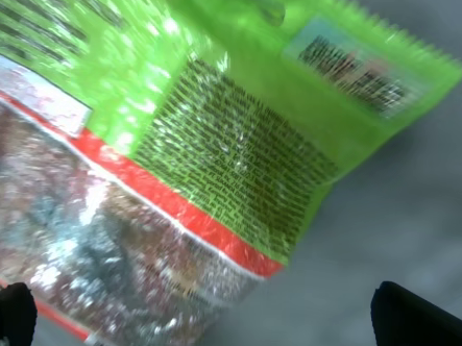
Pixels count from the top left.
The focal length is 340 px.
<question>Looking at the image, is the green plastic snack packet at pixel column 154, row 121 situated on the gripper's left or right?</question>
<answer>Should be left.</answer>
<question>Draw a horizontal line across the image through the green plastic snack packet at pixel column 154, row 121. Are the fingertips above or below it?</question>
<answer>In the image, the fingertips are below the green plastic snack packet at pixel column 154, row 121.</answer>
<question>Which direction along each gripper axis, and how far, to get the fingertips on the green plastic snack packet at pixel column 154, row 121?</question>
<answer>The gripper should go 0.6 inches to the left, 1.7 inches up and 1.3 inches forward.</answer>
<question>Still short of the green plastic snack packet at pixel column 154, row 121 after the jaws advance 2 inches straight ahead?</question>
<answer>Nope</answer>
